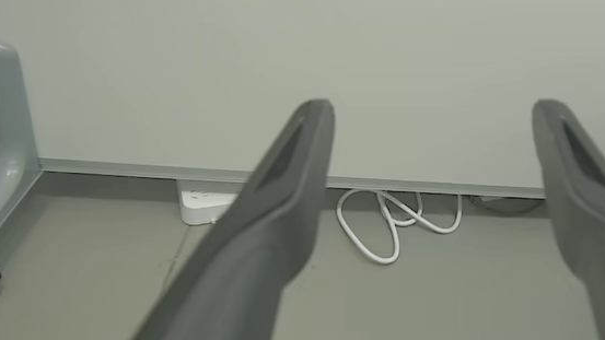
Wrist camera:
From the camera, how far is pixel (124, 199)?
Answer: 88.0 cm
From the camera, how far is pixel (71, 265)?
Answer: 78.4 cm
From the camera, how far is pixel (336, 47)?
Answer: 67.8 cm
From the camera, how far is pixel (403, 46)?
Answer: 66.9 cm
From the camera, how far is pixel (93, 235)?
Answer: 82.2 cm
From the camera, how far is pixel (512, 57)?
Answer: 66.3 cm
